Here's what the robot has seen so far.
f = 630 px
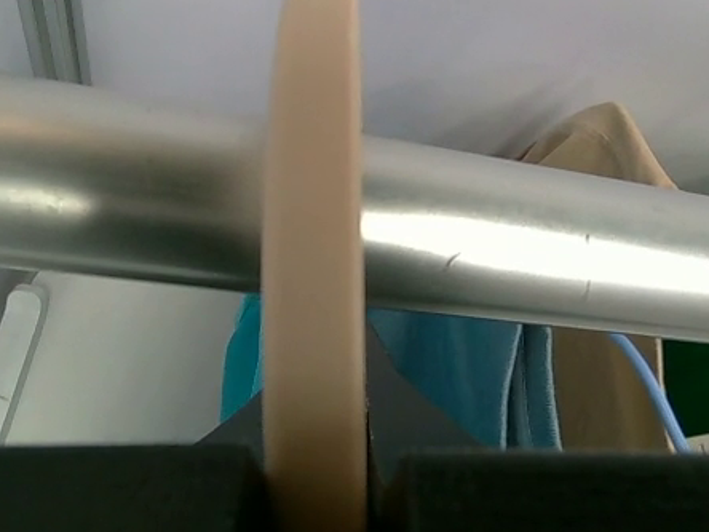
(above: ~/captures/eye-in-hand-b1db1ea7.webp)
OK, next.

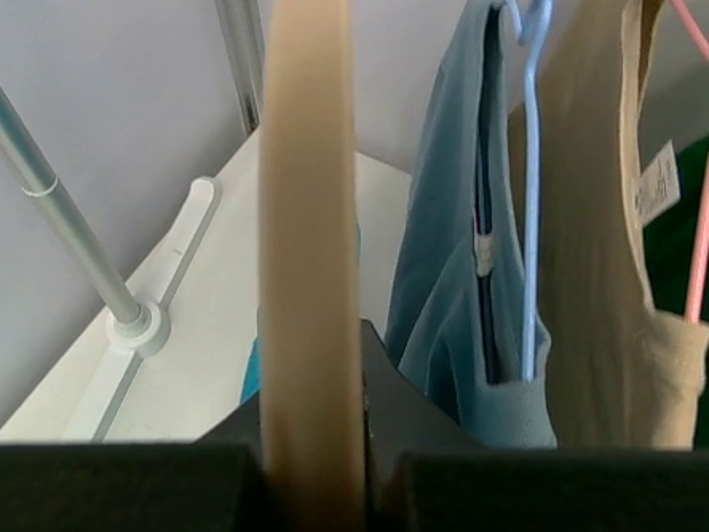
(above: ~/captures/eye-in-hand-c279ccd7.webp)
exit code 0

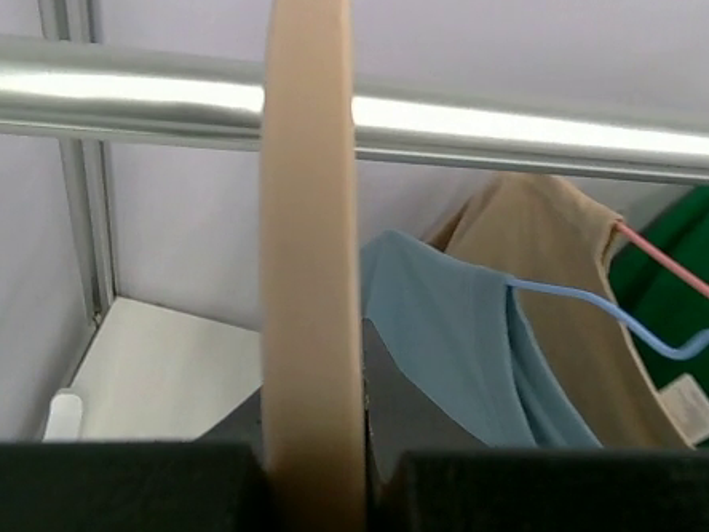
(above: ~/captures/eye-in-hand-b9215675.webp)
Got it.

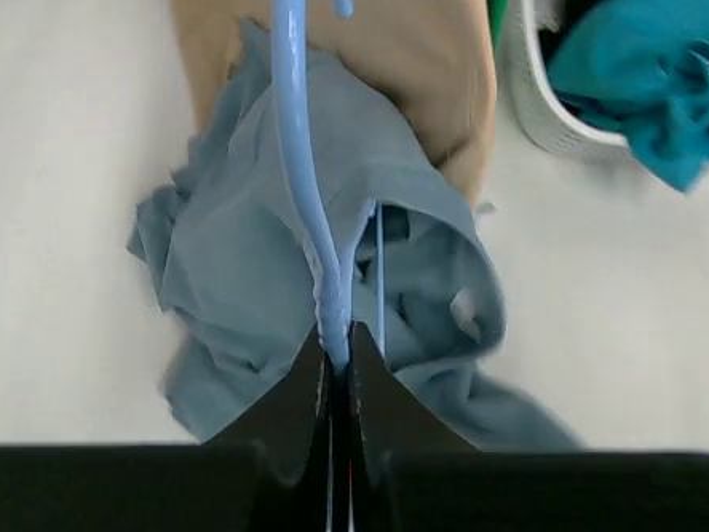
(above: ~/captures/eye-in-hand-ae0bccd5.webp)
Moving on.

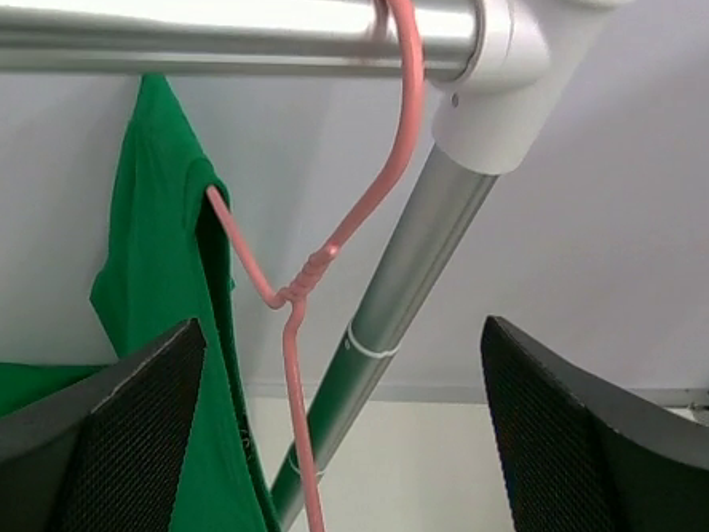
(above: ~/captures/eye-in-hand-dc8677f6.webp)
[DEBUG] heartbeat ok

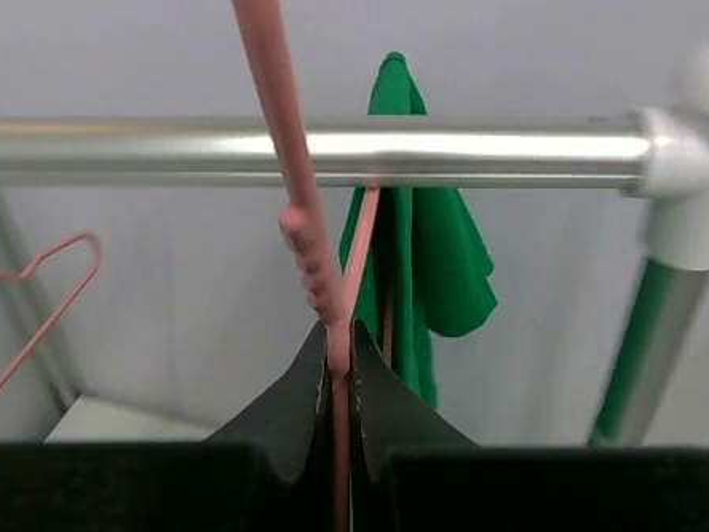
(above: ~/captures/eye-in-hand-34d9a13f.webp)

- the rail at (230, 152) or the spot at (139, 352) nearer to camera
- I'd say the rail at (230, 152).
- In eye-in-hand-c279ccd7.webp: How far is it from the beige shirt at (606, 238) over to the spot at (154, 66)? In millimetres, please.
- approx 460 mm
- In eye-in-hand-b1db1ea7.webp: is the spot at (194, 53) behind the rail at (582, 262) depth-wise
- Yes
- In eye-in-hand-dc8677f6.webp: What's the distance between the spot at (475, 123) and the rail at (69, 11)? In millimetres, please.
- I get 90 mm.
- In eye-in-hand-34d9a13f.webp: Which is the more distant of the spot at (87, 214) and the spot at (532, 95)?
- The spot at (87, 214), I'd say.
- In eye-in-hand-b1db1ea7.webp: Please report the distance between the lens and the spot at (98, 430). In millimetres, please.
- About 525 mm from the camera.
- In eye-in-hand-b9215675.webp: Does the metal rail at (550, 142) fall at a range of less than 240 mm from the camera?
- Yes
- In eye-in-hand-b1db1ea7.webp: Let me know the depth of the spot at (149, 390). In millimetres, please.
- 552 mm or so.
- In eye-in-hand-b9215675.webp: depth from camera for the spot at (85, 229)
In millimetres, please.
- Roughly 587 mm.
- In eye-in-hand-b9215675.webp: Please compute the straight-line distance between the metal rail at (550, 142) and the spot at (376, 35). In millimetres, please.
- 318 mm
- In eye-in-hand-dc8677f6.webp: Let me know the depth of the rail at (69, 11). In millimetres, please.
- Around 92 mm.
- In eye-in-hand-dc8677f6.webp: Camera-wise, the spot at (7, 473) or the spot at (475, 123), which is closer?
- The spot at (7, 473), I think.
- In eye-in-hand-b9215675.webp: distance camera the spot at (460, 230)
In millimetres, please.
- The camera is 477 mm from the spot at (460, 230).
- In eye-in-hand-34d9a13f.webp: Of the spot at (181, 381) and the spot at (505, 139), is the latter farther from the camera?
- No
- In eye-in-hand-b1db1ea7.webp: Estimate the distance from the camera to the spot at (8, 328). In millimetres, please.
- Estimated at 522 mm.
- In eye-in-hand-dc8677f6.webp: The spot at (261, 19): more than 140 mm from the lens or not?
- No
